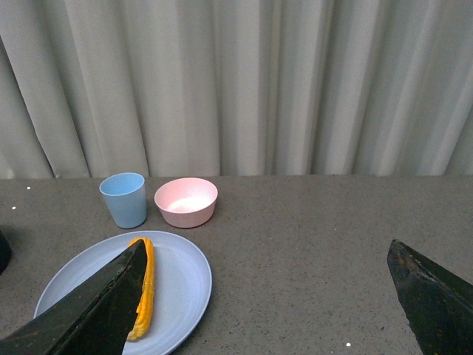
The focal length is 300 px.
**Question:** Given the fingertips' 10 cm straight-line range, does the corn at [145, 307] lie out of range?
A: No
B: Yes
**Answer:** B

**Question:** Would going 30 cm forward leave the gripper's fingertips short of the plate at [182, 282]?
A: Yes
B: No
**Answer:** B

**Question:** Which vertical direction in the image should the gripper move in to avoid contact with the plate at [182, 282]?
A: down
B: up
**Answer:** B

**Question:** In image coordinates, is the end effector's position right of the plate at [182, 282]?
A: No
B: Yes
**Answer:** B

